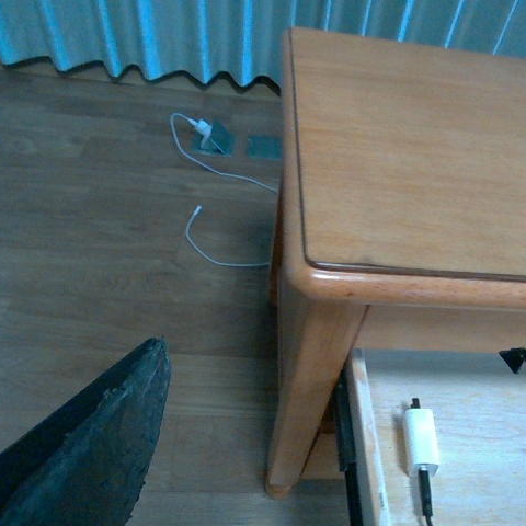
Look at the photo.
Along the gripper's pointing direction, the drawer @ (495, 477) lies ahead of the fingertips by 16.3cm.
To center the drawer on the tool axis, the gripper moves 16.5cm right and 28.2cm down.
